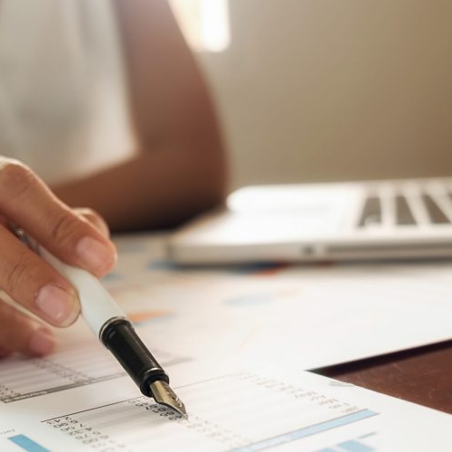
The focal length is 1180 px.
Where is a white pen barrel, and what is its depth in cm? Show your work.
Location: (88, 294)
Endpoints: (42, 249), (109, 319)
Size in pixels = √((109 − 42)² + (319 − 249)²) = 97 px
Physical size ≈ 3.7 cm
Depth = focal length × physical size / size in pixels = 1180 × 3.7 / 97 = 45.0 cm
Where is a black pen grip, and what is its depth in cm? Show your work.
Location: (133, 354)
Endpoints: (109, 323), (153, 382)
Size in pixels = √((153 − 109)² + (382 − 323)²) = 74 px
Physical size ≈ 2.6 cm
Depth = focal length × physical size / size in pixels = 1180 × 2.6 / 74 = 41.5 cm
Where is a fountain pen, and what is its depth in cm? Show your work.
Location: (116, 331)
Endpoints: (21, 230), (183, 415)
Size in pixels = √((183 − 21)² + (415 − 230)²) = 246 px
Physical size ≈ 9.0 cm
Depth = focal length × physical size / size in pixels = 1180 × 9.0 / 246 = 43.2 cm
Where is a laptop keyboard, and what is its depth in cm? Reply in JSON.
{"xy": [442, 207], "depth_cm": 73.5}
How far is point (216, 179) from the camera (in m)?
0.899
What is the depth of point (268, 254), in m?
0.659
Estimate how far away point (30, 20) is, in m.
0.983
